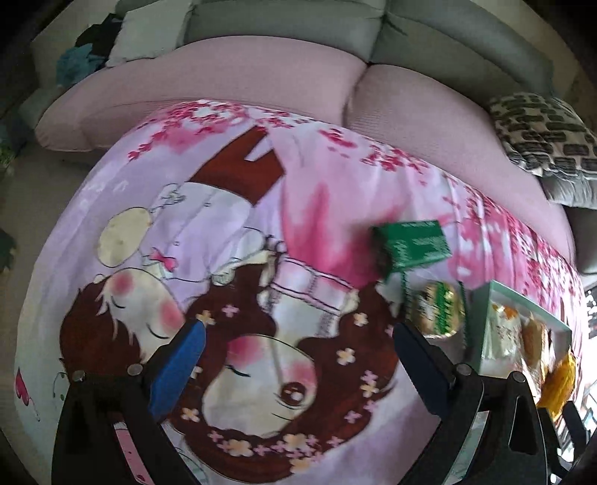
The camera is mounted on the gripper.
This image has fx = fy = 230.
Need depth of pixel [183, 240] from the camera.
(a) 4.4 cm
(b) 10.9 cm
(c) 17.2 cm
(d) 6.9 cm
(c) 17.2 cm

Where along the depth axis is pixel [206, 371], counting from the camera?
(a) 6.8 cm
(b) 21.0 cm
(c) 14.4 cm
(d) 9.9 cm
(c) 14.4 cm

Would you say pixel [236, 179] is behind pixel [419, 87], depth-wise, from the camera's view?
(a) No
(b) Yes
(a) No

From the camera's point of view, is pixel [256, 172] or pixel [451, 310] farther away?
(a) pixel [256, 172]
(b) pixel [451, 310]
(a) pixel [256, 172]

Checking: how far is pixel [348, 66] from my camera right now?
(a) 93.7 cm
(b) 185.6 cm
(c) 47.3 cm
(d) 367.5 cm
(c) 47.3 cm

Roughly how far is pixel [419, 87] from pixel [206, 371] in the actual scene?
(a) 69.4 cm
(b) 147.7 cm
(c) 32.6 cm
(a) 69.4 cm

